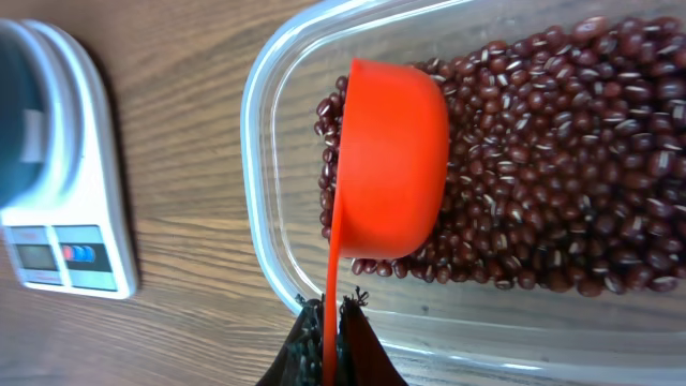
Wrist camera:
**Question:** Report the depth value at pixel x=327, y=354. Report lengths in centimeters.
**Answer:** 6.6 cm

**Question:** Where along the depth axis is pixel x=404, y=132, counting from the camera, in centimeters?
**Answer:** 10.2 cm

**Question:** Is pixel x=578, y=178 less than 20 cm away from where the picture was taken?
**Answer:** Yes

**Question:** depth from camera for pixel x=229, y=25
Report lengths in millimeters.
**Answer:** 216 mm

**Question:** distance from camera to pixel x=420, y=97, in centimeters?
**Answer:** 10.6 cm

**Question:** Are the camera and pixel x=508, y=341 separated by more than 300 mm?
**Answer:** No

